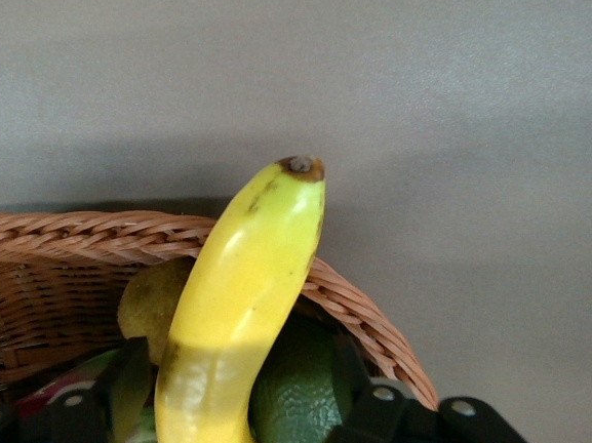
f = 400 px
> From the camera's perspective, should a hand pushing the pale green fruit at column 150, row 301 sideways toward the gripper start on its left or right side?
Left.
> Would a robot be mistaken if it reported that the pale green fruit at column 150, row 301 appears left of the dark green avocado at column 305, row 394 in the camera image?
No.
